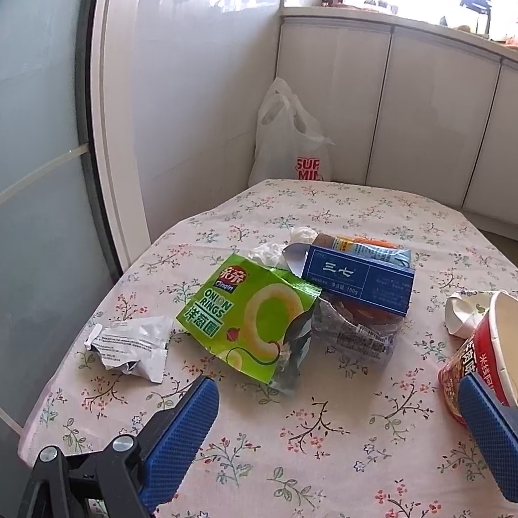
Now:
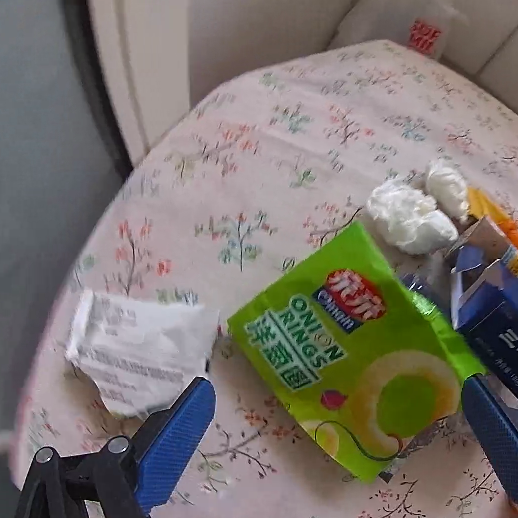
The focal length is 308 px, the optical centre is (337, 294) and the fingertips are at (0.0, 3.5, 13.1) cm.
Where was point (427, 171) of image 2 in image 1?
[291, 236]
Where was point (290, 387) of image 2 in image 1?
[209, 335]
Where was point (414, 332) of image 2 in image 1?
[263, 278]
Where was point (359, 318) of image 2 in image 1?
[235, 283]
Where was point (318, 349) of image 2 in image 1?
[218, 307]
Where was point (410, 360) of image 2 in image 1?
[264, 292]
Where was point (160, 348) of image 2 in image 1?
[139, 333]
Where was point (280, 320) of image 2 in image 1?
[200, 304]
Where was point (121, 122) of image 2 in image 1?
[116, 248]
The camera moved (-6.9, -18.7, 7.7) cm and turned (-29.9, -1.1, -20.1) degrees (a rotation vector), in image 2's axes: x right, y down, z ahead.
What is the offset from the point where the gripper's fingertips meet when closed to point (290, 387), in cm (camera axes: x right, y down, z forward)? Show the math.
In image 1: (209, 335)
Lens distortion: small
Without the rotation = (209, 335) rotated by (29.9, 1.1, 20.1) degrees = (226, 118)
Disparity in y = 118 - 387 = -269 px
Pixels from centre = 118 - 294 = -176 px
Depth = (focal length * move down - pixels from centre * move ahead) / disparity = (308 * (-18.7) - (-176) * 7.7) / (-269) = (-5759.6 - (-1355.2)) / (-269) = -4404.4 / (-269) = 16.4 cm
Right of the camera: about -2.6 cm
Down from the camera: about 5.1 cm
From the fingertips = (right, down, depth) - fingertips = (-2.6, 5.1, 16.4) - (0.0, 3.5, 13.1) = (-2.6, 1.6, 3.3) cm
Between the fingers? no
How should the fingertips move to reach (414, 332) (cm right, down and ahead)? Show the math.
In image 1: (263, 278)
Lens distortion: small
Without the rotation = (263, 278) rotated by (29.9, 1.1, 20.1) degrees = (299, 68)
Disparity in y = 68 - 332 = -264 px
Pixels from centre = 68 - 294 = -226 px
Depth = (focal length * move down - pixels from centre * move ahead) / disparity = (308 * (-18.7) - (-226) * 7.7) / (-264) = (-5759.6 - (-1740.2)) / (-264) = -4019.4 / (-264) = 15.2 cm
Right of the camera = (x - centre x) * depth / focal length = (414 - 337) * 15.2 / 308 = 3.8 cm
Down from the camera = (y - centre y) * depth / focal length = (332 - 294) * 15.2 / 308 = 1.9 cm
From the fingertips = (right, down, depth) - fingertips = (3.8, 1.9, 15.2) - (0.0, 3.5, 13.1) = (3.8, -1.6, 2.1) cm
Between the fingers? no
